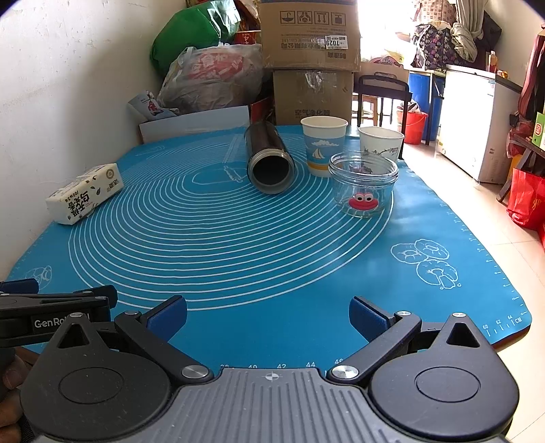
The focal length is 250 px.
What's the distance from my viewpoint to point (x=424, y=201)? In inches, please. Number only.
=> 12.2
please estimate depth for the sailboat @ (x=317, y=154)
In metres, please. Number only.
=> 0.352
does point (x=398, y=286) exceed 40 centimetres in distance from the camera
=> no
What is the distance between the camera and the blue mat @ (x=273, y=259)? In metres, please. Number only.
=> 0.239
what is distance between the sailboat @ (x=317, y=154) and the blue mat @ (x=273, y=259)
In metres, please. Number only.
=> 0.193
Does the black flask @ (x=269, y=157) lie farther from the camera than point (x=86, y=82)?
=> no
